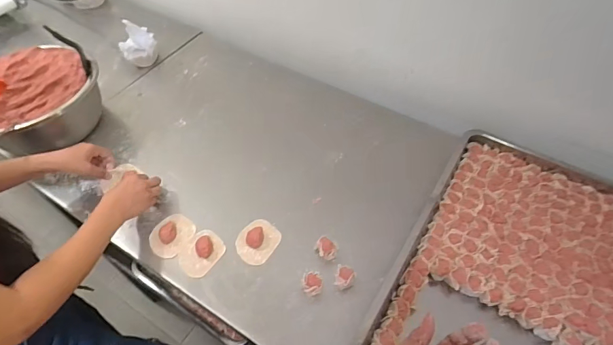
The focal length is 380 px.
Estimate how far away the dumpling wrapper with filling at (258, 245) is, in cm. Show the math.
Opposite edges: (271, 223), (242, 261)
Actual size: about 8.8 cm
Size in pixels = sqrt((271 - 242)^2 + (261 - 223)^2) = 48 px
Distance from the camera = focal length * actual size / size in pixels = 380 * 8.8 / 48 = 69.7 cm
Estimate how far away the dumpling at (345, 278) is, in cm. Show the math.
Opposite edges: (348, 266), (340, 289)
Actual size: about 4.2 cm
Size in pixels = sqrt((348 - 340)^2 + (289 - 266)^2) = 24 px
Distance from the camera = focal length * actual size / size in pixels = 380 * 4.2 / 24 = 66.5 cm
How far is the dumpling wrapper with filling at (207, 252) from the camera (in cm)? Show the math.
Opposite edges: (183, 271), (218, 236)
Actual size: about 9.1 cm
Size in pixels = sqrt((218 - 183)^2 + (271 - 236)^2) = 49 px
Distance from the camera = focal length * actual size / size in pixels = 380 * 9.1 / 49 = 70.6 cm
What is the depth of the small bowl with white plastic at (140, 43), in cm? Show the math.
Opposite edges: (137, 25), (137, 67)
Actual size: about 11.2 cm
Size in pixels = 67 - 25 = 42 px
Distance from the camera = focal length * actual size / size in pixels = 380 * 11.2 / 42 = 101.3 cm
